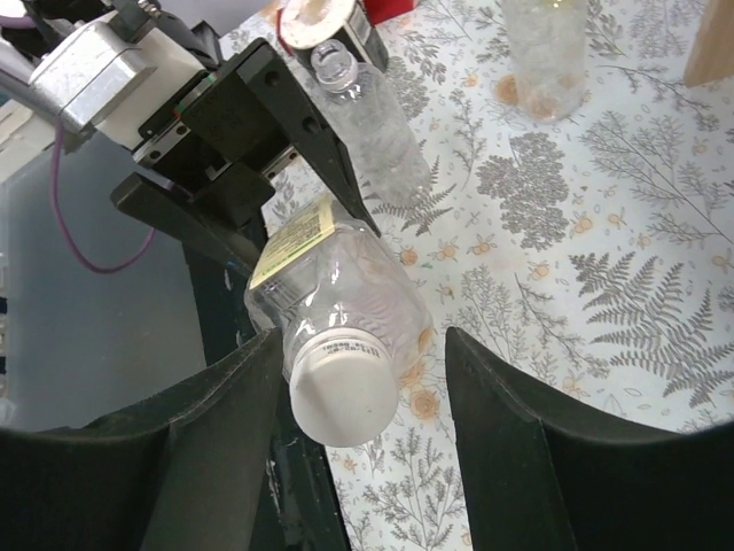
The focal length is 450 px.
Question: If y grows downward from the top of the photo, does the white cap at column 345, row 389 have a bigger y than the bottle at column 365, row 115? Answer in JSON.
Answer: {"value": "yes"}

Question: Someone says the bottle at column 365, row 115 is nearer to the camera than the white cap at column 345, row 389. Are they right? Answer in JSON.
Answer: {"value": "no"}

